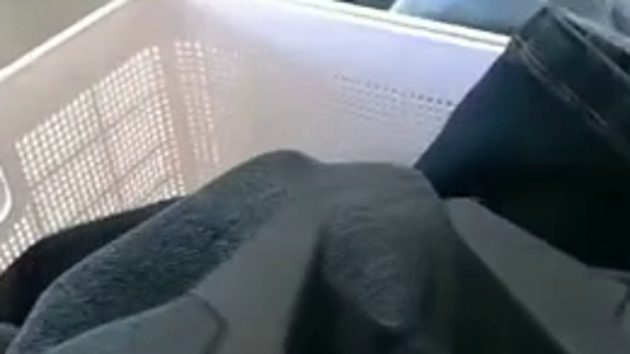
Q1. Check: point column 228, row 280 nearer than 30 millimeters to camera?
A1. Nope.

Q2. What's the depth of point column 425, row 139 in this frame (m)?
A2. The camera is 0.323 meters from point column 425, row 139.

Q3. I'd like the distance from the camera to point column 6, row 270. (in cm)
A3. Estimated at 30.3 centimeters.

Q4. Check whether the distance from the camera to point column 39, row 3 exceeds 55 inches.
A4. Yep.

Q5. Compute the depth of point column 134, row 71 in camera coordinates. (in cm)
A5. About 34.8 centimeters from the camera.

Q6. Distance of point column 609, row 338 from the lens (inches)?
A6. Close to 2.7 inches.

